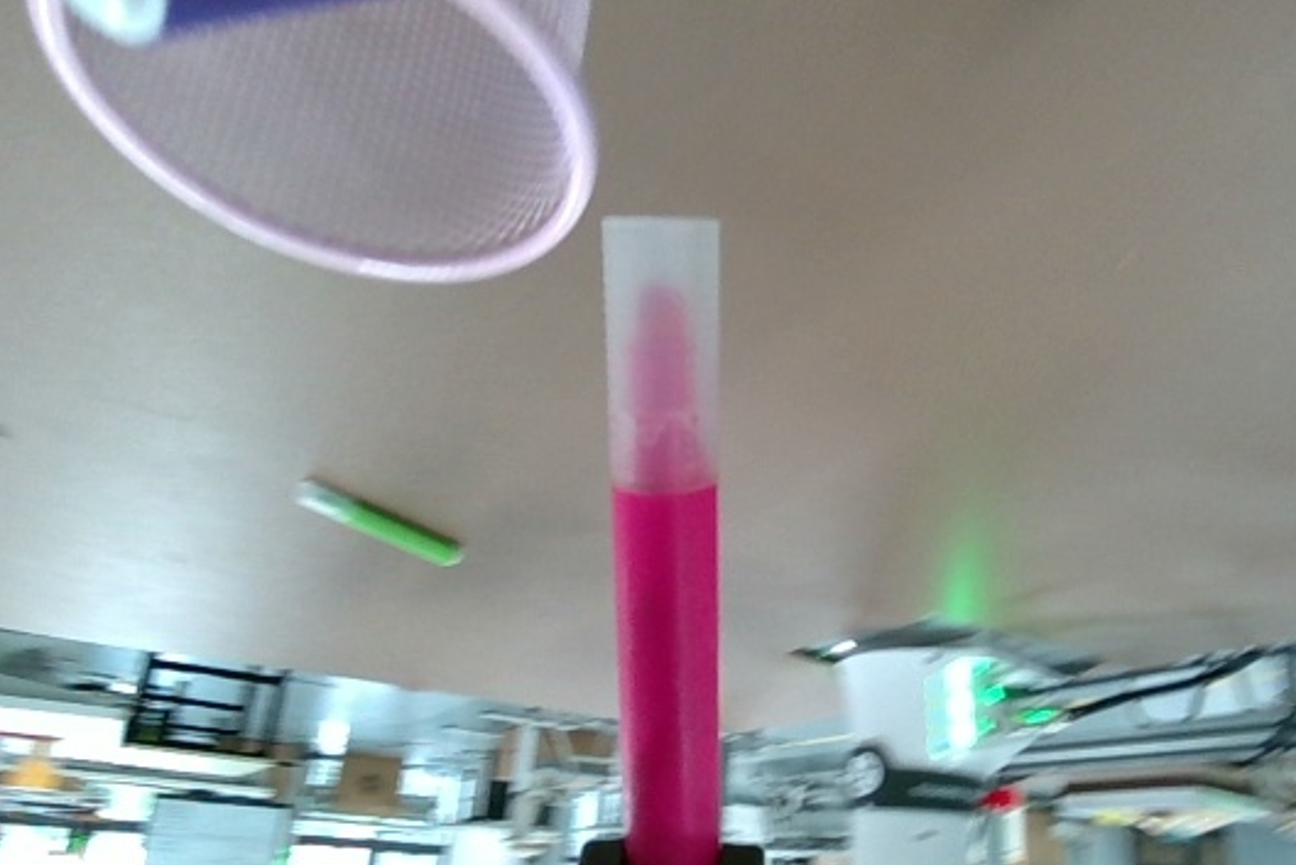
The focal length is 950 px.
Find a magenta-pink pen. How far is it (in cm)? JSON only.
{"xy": [662, 263], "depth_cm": 11.4}
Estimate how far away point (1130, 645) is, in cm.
82.7
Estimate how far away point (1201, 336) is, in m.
0.37
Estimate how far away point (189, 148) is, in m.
0.18
